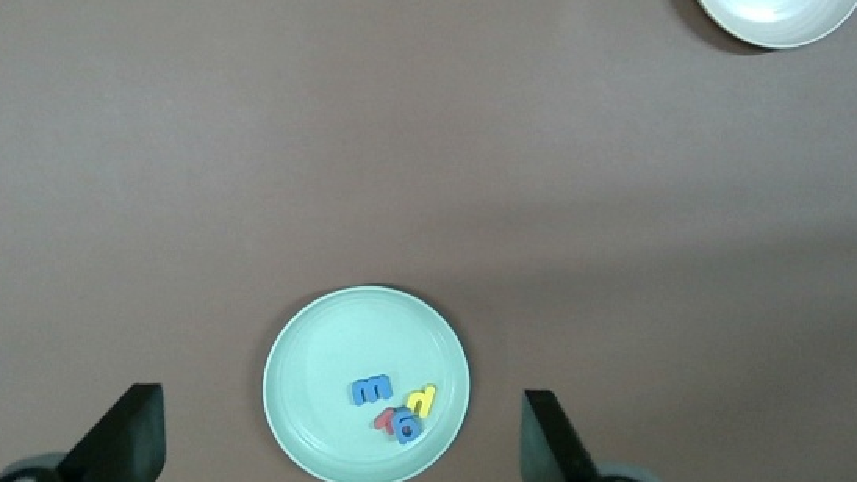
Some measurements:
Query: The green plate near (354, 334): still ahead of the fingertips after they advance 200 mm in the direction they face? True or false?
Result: true
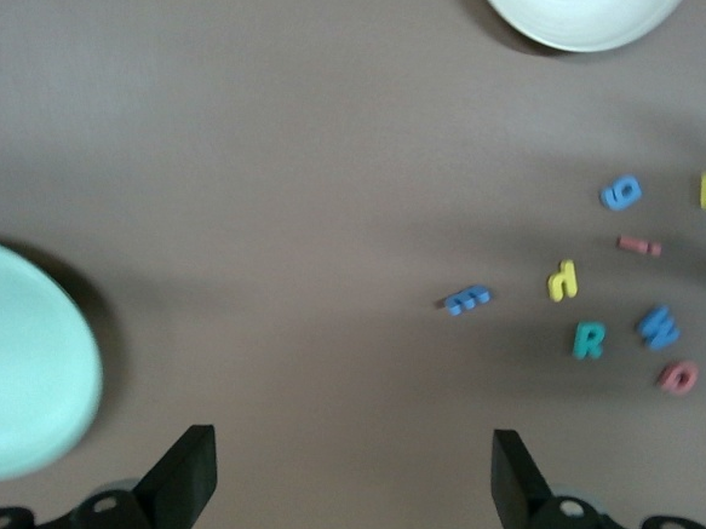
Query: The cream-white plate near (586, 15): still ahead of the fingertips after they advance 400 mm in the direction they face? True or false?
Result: false
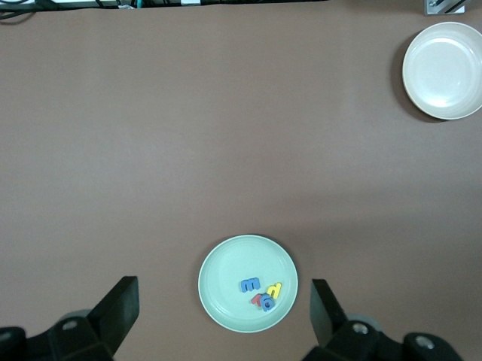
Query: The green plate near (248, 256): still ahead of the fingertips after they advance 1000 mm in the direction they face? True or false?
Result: false
